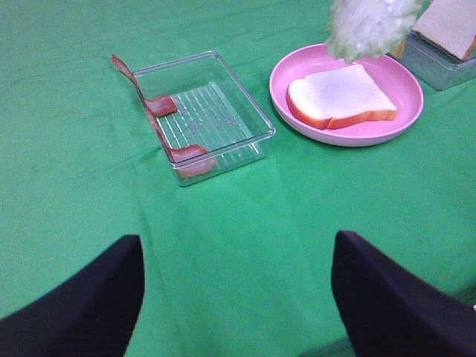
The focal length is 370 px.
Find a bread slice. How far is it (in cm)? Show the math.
Location: (339, 98)
Edges: (288, 106), (380, 91)
Size in pixels = √((380 - 288)² + (106 - 91)²) = 93 px
Physical size ≈ 13.2 cm
Distance = focal length × physical size / size in pixels = 370 × 13.2 / 93 = 52.5 cm
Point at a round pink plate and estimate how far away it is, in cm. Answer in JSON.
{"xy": [390, 76], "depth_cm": 55.5}
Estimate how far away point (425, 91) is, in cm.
55.9
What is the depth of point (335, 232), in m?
0.40
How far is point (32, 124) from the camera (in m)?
0.52
